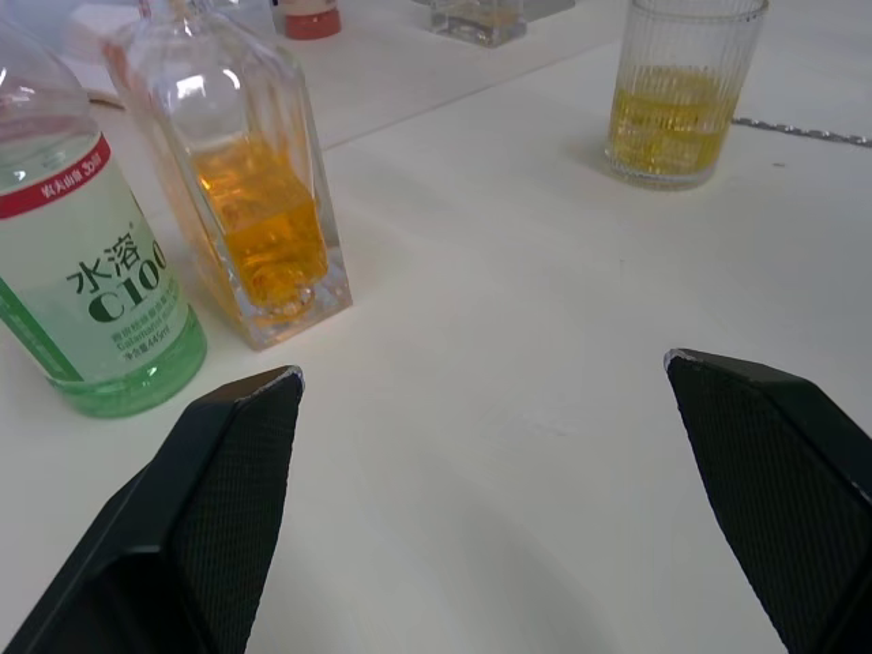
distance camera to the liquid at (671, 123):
30 cm
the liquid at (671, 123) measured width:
6 cm
